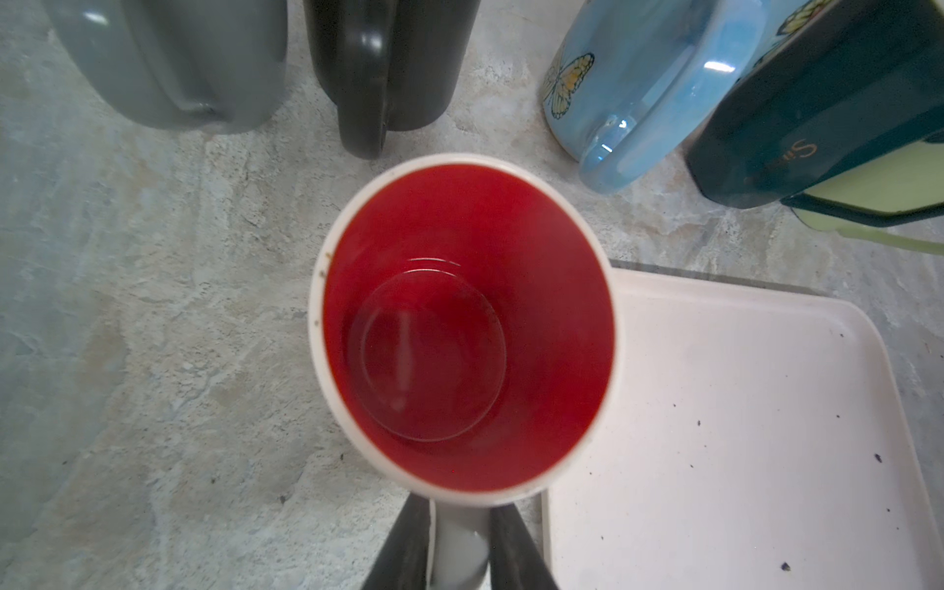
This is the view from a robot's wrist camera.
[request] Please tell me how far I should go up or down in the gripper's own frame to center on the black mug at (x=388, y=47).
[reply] Up: 0.112 meters
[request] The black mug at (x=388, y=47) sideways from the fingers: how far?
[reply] Left: 0.020 meters
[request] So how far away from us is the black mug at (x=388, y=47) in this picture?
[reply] 0.107 meters
